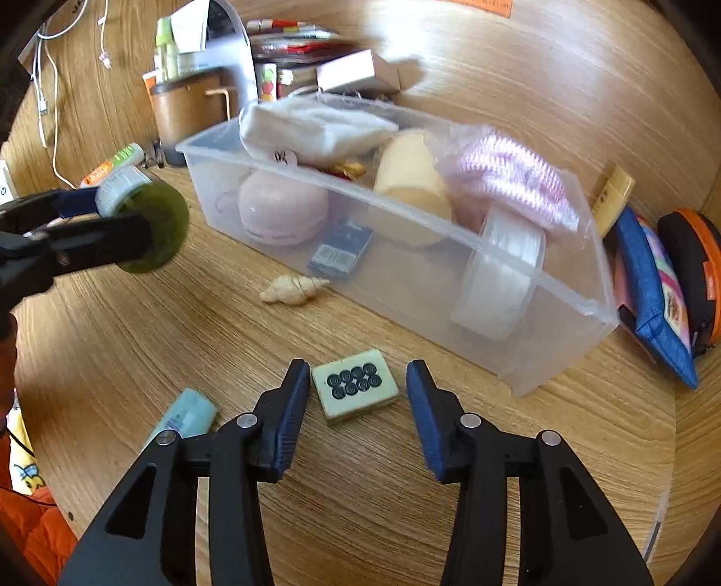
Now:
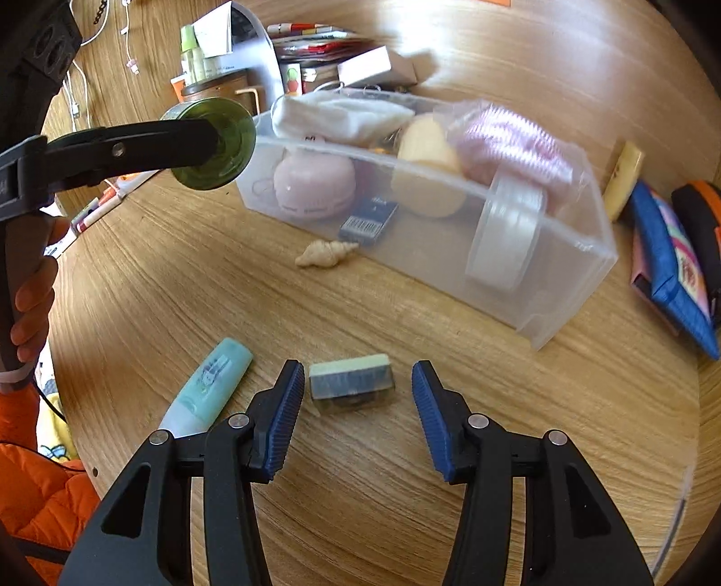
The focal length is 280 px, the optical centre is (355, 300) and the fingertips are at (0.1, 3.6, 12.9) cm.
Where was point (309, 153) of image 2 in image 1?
[280, 173]
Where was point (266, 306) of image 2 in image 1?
[230, 349]
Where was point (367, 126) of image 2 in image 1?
[345, 141]
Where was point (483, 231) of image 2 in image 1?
[474, 279]
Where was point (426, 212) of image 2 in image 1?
[406, 241]
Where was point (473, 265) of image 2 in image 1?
[460, 313]
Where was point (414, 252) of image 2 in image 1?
[391, 288]
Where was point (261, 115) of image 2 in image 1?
[230, 121]
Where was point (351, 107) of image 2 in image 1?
[328, 118]
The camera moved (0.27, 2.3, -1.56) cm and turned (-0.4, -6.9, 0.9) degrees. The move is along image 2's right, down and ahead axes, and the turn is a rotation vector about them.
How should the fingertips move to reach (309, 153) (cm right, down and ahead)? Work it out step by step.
Same point in image 1: (280, 173)
Lens distortion: too large to triangulate
Depth by eye: about 13.7 cm
Right of the camera: about -2.5 cm
Down from the camera: about -8.1 cm
Offset = (right, down, depth) - fingertips = (-2.5, -8.1, 13.7) - (0.1, 3.6, 12.9) = (-2.6, -11.7, 0.8) cm
Between the fingers? no
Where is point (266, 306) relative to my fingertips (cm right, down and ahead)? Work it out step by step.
Same point in image 1: (230, 349)
Lens distortion: too large to triangulate
Depth by eye: about 16.3 cm
Right of the camera = (x - centre x) * depth / focal length = (266 - 355) * 16.3 / 280 = -5.2 cm
Down from the camera = (y - centre y) * depth / focal length = (306 - 300) * 16.3 / 280 = 0.3 cm
Offset = (right, down, depth) - fingertips = (-5.2, 0.3, 16.3) - (0.1, 3.6, 12.9) = (-5.3, -3.3, 3.4) cm
Between the fingers? no
